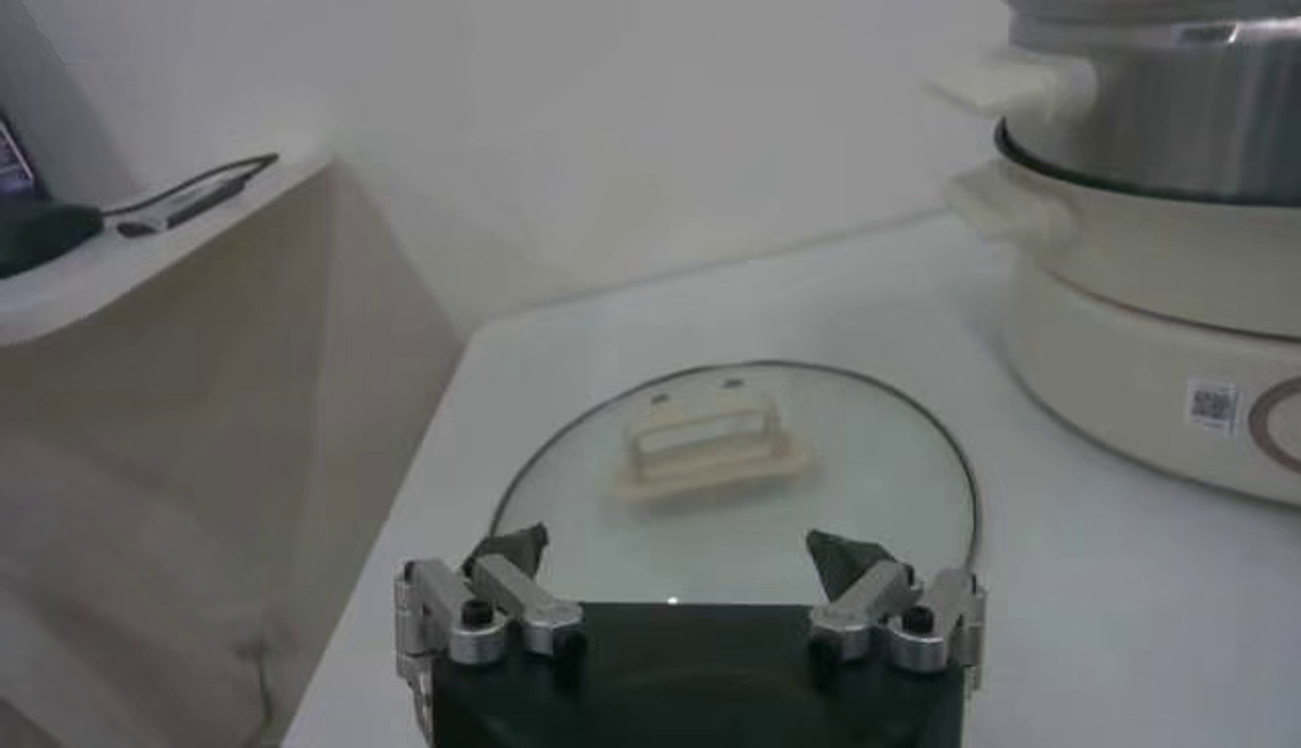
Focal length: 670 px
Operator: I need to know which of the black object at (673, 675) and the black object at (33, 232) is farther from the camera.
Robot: the black object at (33, 232)
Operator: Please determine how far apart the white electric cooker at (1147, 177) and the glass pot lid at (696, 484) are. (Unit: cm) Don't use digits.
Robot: twenty-five centimetres
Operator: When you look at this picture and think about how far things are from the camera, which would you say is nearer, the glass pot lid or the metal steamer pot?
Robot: the metal steamer pot
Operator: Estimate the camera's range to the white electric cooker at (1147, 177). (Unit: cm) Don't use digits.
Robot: twenty-seven centimetres
